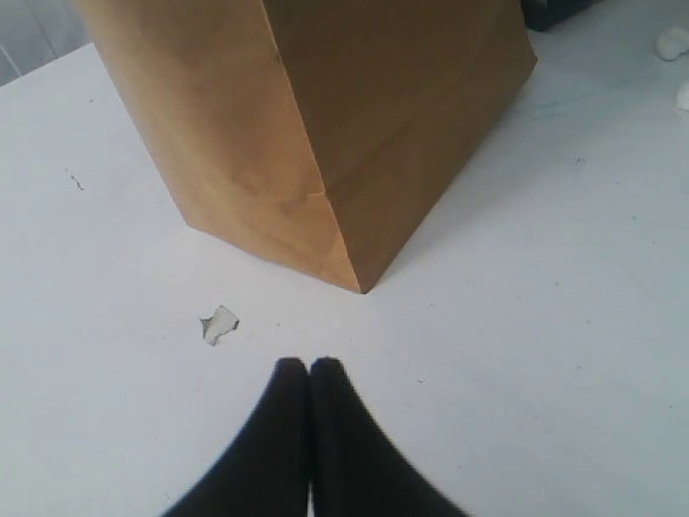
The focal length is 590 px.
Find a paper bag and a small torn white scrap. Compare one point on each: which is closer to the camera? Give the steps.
Paper bag: pixel (308, 111), depth ≈ 23.7 cm
Small torn white scrap: pixel (224, 321), depth ≈ 31.7 cm
Compare the depths: 23.7 < 31.7
Closer: paper bag
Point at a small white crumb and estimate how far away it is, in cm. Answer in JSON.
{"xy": [671, 45], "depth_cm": 39.0}
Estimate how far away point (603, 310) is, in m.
0.267
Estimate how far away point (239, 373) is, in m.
0.291
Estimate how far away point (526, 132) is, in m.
0.367
